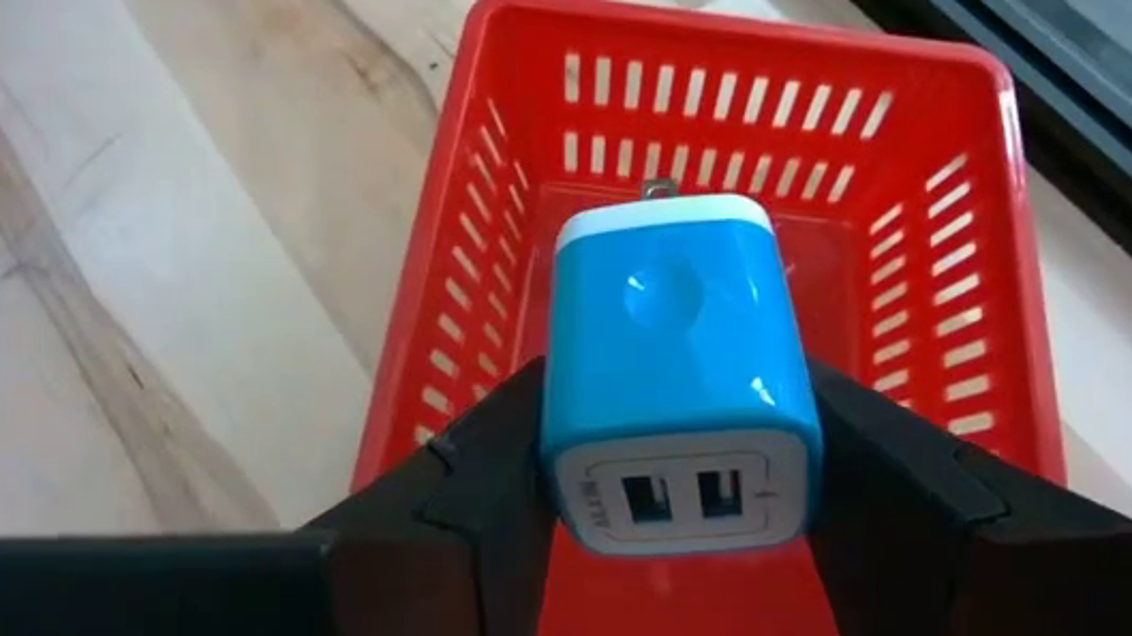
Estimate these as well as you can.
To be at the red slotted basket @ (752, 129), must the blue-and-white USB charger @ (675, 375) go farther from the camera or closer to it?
farther

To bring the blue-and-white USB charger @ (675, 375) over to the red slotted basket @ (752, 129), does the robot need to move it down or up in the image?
up

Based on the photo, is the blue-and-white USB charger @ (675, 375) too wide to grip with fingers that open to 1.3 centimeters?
Yes.

